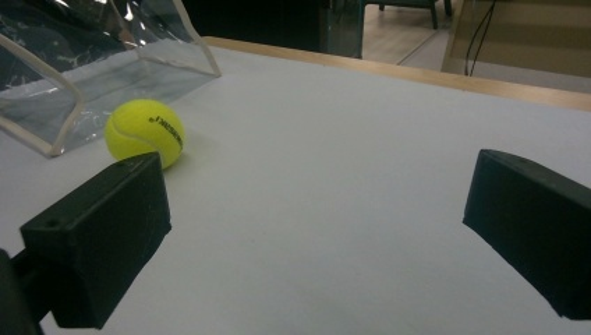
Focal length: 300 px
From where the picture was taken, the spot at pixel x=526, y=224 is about 7.3 centimeters away.
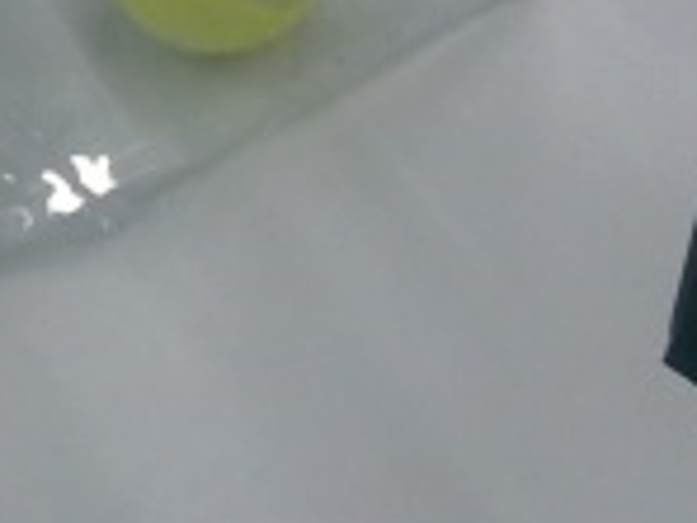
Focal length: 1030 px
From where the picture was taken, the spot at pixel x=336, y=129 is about 29.6 centimeters away.
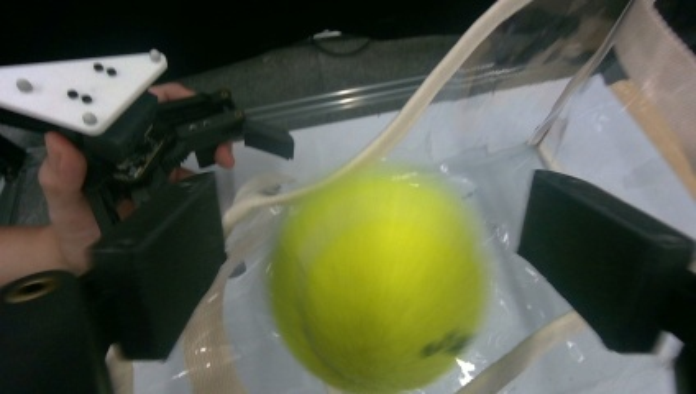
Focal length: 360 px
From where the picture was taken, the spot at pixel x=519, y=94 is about 37.5 centimeters away.
